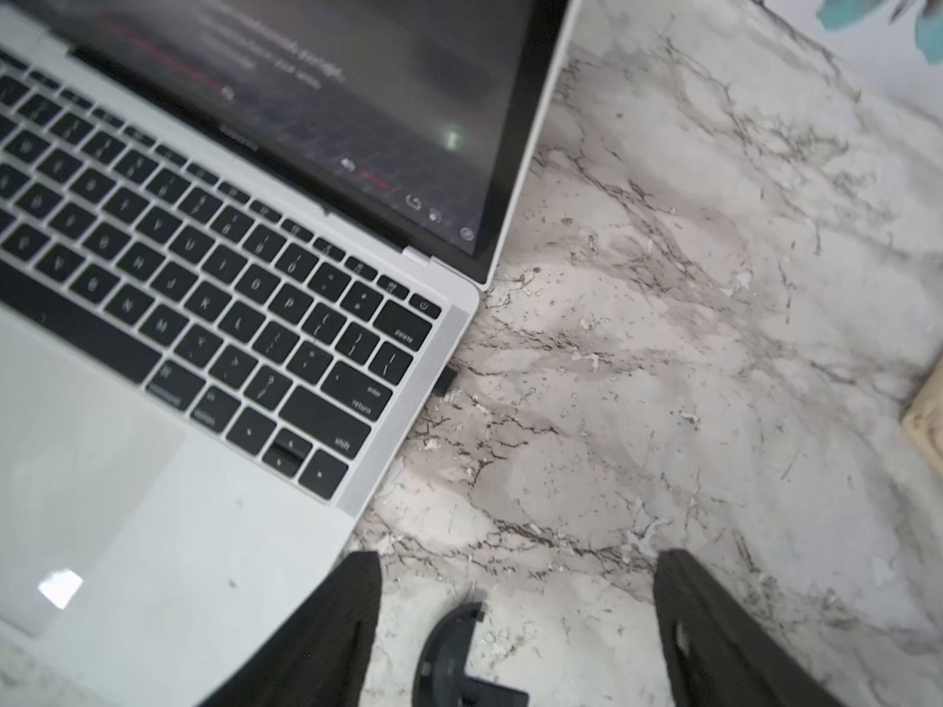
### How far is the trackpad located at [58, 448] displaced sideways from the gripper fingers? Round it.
20 cm to the left

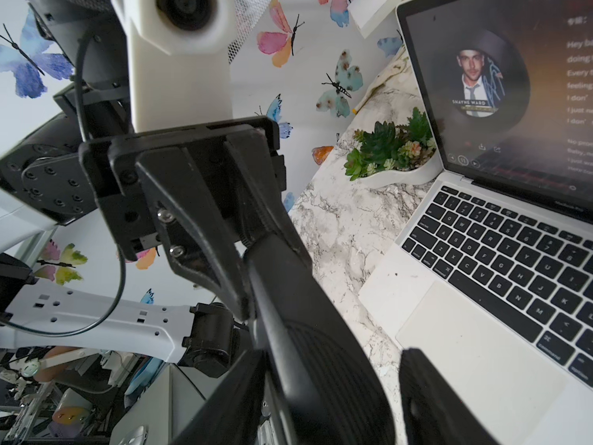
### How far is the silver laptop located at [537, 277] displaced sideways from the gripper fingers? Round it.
20 cm to the right

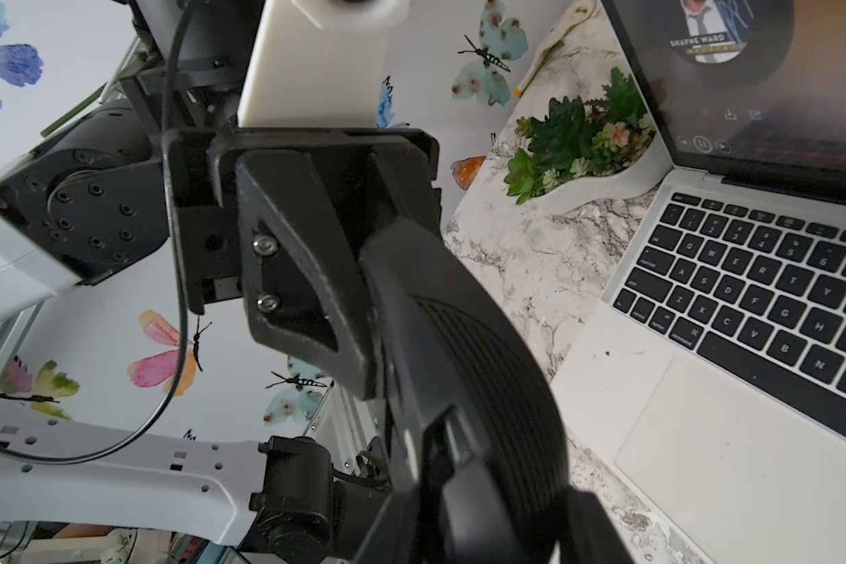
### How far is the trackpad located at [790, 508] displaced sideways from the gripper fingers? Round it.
15 cm to the right

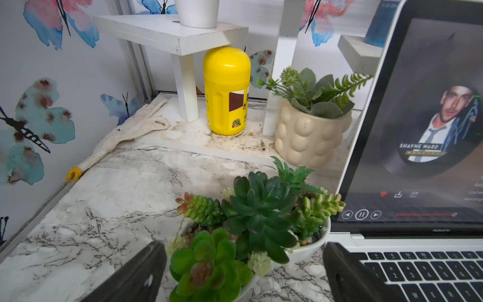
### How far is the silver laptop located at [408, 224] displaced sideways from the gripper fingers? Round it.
20 cm to the right

